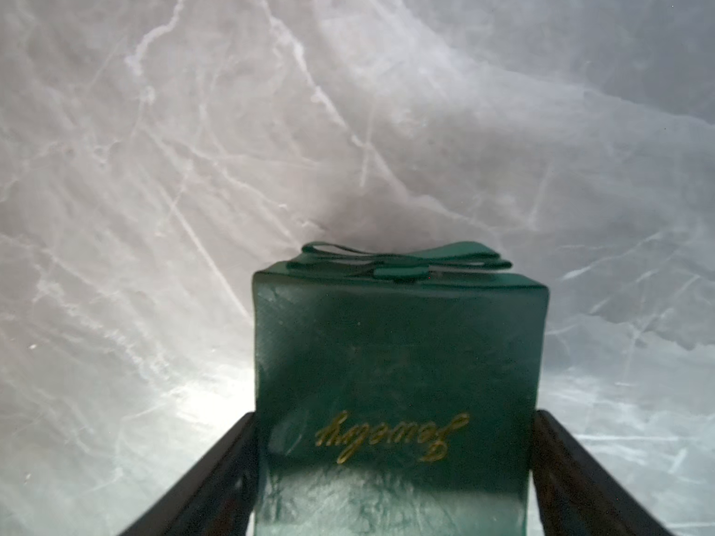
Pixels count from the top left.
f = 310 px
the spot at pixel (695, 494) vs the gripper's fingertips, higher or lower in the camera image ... Lower.
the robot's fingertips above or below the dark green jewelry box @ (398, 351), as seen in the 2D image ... Below.
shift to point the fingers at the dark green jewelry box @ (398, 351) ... 0 mm to the left, 25 mm up.
